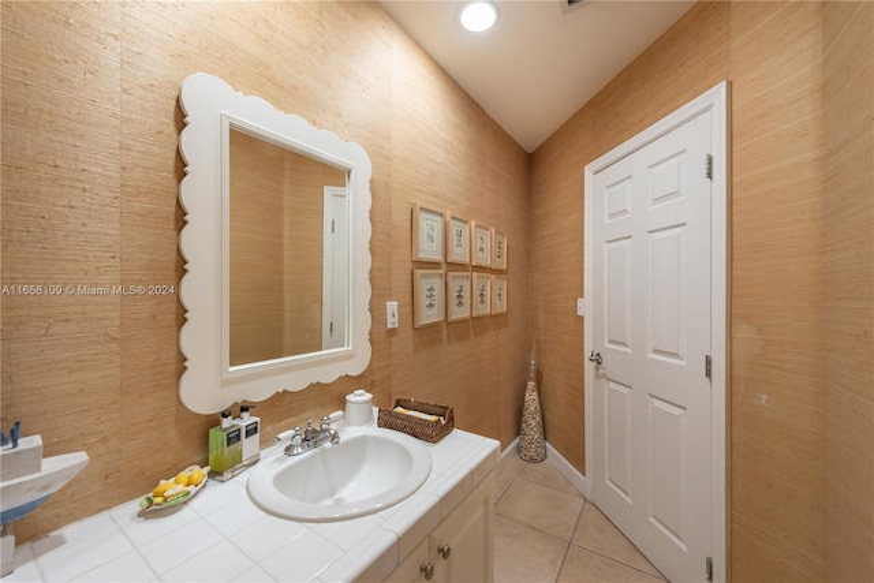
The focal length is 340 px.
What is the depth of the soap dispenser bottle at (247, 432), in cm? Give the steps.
Edges: (242, 405), (254, 459)
Real span ≈ 14.7 cm
Apparent span = √((254 - 242)² + (459 - 405)²) = 55 px
Distance = focal length · real span / apparent span = 340 · 14.7 / 55 = 90.9 cm
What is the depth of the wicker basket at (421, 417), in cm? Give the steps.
Edges: (379, 411), (455, 426)
Real span ≈ 25.7 cm
Apparent span = √((455 - 379)² + (426 - 411)²) = 77 px
Distance = focal length · real span / apparent span = 340 · 25.7 / 77 = 113.5 cm
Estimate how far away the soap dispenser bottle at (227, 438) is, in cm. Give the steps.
Edges: (223, 410), (223, 474)
Real span ≈ 16.0 cm
Apparent span = 474 - 410 = 64 px
Distance = focal length · real span / apparent span = 340 · 16.0 / 64 = 85.0 cm
